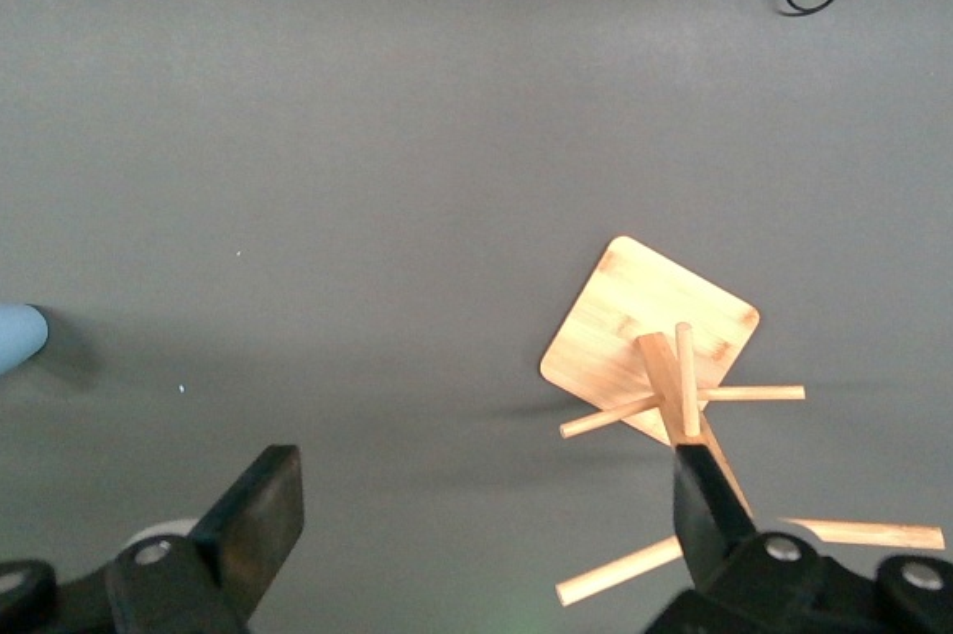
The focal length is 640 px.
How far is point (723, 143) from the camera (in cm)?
59.2
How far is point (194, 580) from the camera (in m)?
0.10
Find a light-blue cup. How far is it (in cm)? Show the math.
Pixel: (17, 330)
Edge pixels: (17, 304), (17, 365)
Apparent size = 365 − 304 = 61 px
True size ≈ 6.1 cm
Depth = focal length × true size / apparent size = 640 × 6.1 / 61 = 64.0 cm
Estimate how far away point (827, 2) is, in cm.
56.8
